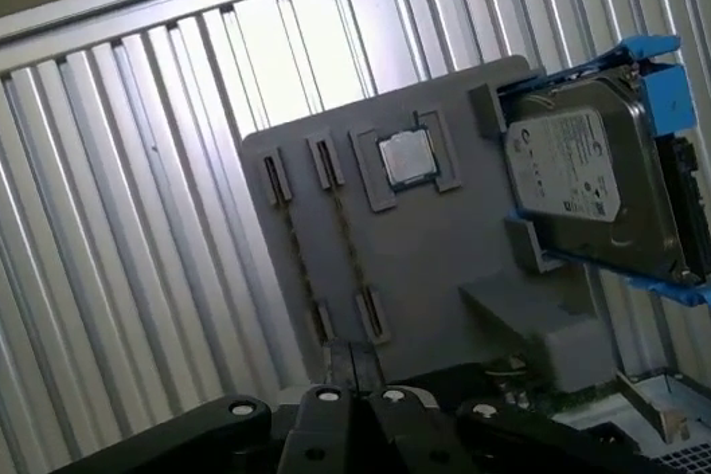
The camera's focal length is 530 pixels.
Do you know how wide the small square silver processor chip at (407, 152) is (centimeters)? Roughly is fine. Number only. 3
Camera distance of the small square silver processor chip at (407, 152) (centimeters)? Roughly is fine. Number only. 35
